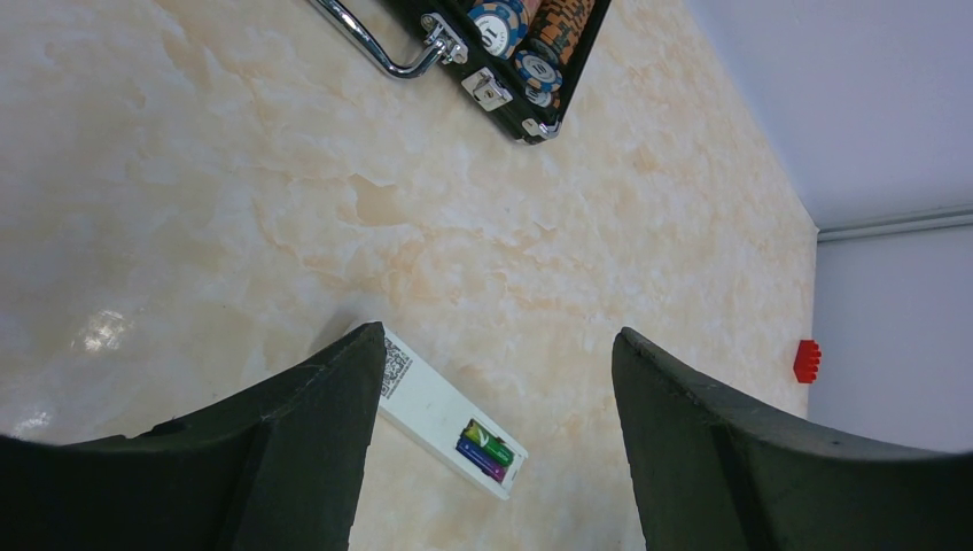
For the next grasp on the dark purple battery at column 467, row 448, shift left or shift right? left
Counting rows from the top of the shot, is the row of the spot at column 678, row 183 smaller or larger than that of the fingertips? smaller
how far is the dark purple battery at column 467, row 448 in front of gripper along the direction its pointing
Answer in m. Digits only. 0.032
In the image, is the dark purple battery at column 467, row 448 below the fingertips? yes
